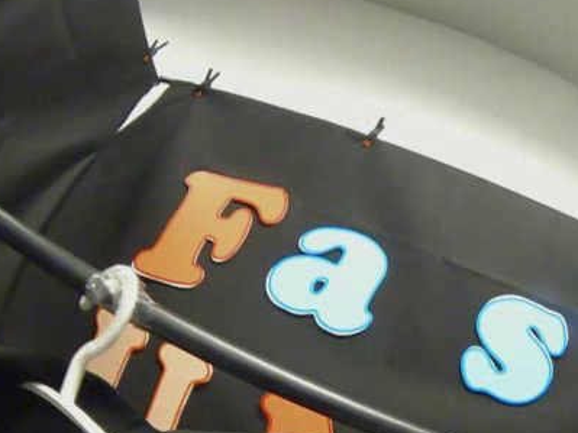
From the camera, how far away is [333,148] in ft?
3.90

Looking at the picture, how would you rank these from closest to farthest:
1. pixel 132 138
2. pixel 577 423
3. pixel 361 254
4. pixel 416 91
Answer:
pixel 577 423
pixel 361 254
pixel 132 138
pixel 416 91

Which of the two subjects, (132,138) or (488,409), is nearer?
(488,409)

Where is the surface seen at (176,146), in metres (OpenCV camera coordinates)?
(-0.327, -0.225, 1.264)

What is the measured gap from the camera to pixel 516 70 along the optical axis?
196.9 cm

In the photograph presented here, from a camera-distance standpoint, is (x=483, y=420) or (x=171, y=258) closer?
(x=483, y=420)

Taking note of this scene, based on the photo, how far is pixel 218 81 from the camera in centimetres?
147.4

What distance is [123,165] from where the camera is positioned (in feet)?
4.11

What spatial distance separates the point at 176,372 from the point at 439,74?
1.70 metres

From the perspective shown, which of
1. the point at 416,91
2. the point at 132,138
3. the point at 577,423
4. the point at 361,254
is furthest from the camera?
the point at 416,91

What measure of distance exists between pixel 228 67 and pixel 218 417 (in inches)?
54.42

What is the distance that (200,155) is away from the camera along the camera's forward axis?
1231 millimetres

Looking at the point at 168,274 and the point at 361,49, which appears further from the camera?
the point at 361,49

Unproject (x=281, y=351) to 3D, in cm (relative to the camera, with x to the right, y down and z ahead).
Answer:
(-2.3, 29.2, 88.5)

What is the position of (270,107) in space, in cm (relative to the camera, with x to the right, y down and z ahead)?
(-7.7, -34.9, 131.6)

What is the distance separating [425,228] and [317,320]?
1.100 ft

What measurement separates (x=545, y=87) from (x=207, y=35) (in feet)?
5.06

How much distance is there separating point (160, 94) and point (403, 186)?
867mm

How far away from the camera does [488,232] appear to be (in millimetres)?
974

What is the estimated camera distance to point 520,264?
2.987 feet

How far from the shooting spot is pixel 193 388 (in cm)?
87.6

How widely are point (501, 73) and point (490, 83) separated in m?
0.13

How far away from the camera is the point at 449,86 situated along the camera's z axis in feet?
6.17
